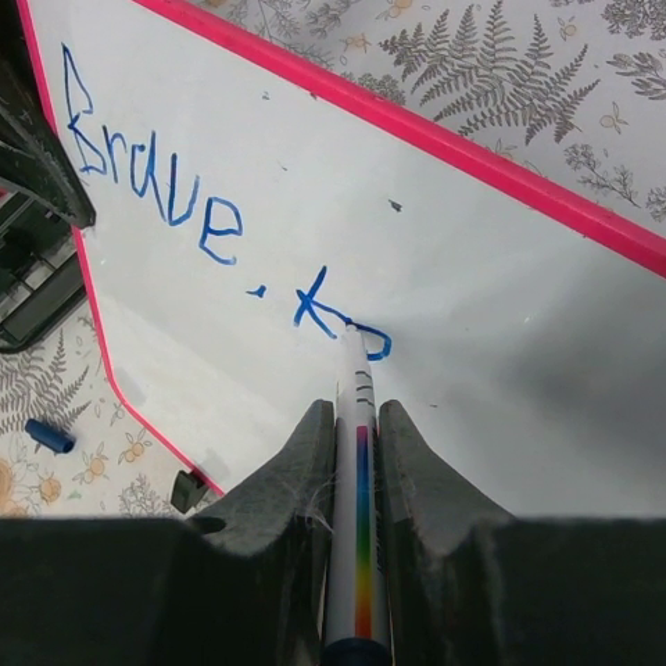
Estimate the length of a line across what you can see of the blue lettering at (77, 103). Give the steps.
Actual size ≈ 5.3 cm
Endpoints: (65, 44), (91, 170)
Apparent size = √((91 − 65)² + (170 − 44)²) = 129 px
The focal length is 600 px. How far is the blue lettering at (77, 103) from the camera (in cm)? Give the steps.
Distance = focal length × actual size / apparent size = 600 × 5.3 / 129 = 24.7 cm
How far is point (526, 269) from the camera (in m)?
0.15
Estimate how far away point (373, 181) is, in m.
0.16
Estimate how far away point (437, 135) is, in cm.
14.7
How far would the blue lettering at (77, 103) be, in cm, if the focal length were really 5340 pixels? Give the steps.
Distance = focal length × actual size / apparent size = 5340 × 5.3 / 129 = 219.4 cm
